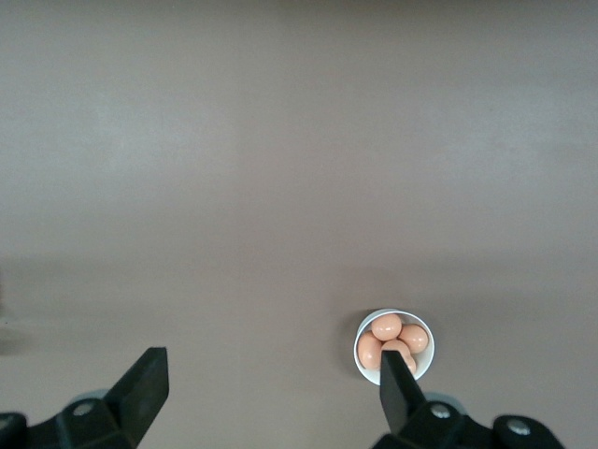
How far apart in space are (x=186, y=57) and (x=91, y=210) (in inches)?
10.58

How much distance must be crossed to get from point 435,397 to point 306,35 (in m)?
0.59

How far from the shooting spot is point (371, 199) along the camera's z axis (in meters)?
0.54

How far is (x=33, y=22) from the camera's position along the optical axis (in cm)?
51.0

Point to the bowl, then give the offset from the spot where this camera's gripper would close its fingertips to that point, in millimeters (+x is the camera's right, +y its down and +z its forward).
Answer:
(359, 354), offset (96, 130, 367)

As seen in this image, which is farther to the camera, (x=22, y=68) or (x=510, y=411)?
(x=510, y=411)

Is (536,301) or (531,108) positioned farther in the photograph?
(536,301)

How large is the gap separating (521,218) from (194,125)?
511 mm

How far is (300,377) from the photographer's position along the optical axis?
1.889ft

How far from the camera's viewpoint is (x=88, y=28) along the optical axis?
0.51 m

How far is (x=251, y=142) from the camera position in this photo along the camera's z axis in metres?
0.53

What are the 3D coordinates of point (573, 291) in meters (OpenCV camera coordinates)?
(0.426, 0.102, 0.561)

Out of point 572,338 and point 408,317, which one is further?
point 572,338

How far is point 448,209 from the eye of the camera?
54.5 cm

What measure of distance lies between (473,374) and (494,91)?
0.44 m

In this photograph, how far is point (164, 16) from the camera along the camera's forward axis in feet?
1.67

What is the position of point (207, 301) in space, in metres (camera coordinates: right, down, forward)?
(-0.145, 0.117, 0.561)

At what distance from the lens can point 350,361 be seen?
1.879ft
